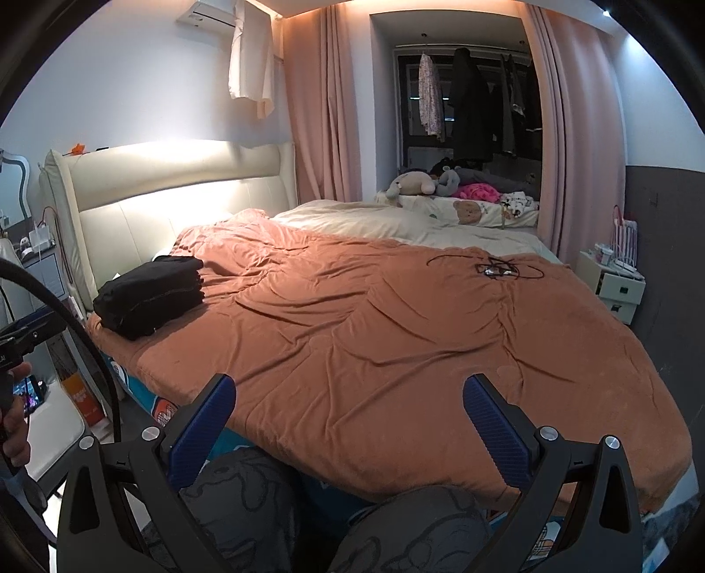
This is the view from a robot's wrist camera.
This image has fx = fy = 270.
**camera to the surface at (407, 412) distance pls
A: 30.6 cm B: 19.7 cm C: 47.7 cm D: 12.7 cm**
A

**Depth estimate for the surface at (398, 448), please.
A: 41.0 cm B: 17.4 cm C: 26.7 cm D: 62.9 cm**
C

**For this image, determine the depth of the surface at (337, 422).
A: 29.9 cm B: 20.3 cm C: 44.2 cm**
A

**The surface at (456, 194) closer than 80 cm to the lens?
A: No B: Yes**
A

**Figure out whether the surface at (111, 274) or the surface at (248, 444) is nearer the camera.
A: the surface at (248, 444) B: the surface at (111, 274)**
A

**i need the depth for the surface at (378, 331)
A: 45.7 cm B: 99.3 cm C: 216.0 cm**
A

**Roughly how far is the surface at (456, 194) from the surface at (378, 331) in the actual scene?
A: 62.4 cm B: 31.5 cm C: 123.6 cm**
C

